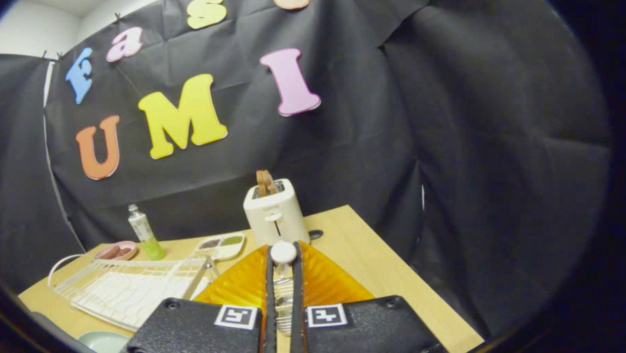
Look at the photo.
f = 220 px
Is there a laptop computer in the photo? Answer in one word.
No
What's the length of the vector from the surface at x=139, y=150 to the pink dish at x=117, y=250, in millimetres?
482 millimetres
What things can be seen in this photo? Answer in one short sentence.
A white toaster, a bottle, a white rack, some dishes, a table, a gripper, a black curtain and colorful letters are in view.
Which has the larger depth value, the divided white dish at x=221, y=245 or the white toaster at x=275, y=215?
the divided white dish
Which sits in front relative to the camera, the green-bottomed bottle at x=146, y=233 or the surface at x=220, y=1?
the green-bottomed bottle at x=146, y=233
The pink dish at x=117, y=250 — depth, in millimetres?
526 millimetres
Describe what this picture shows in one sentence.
A gripper with orange fingers reaches over a wooden table holding kitchen items, in front of a black curtain decorated with colorful letters.
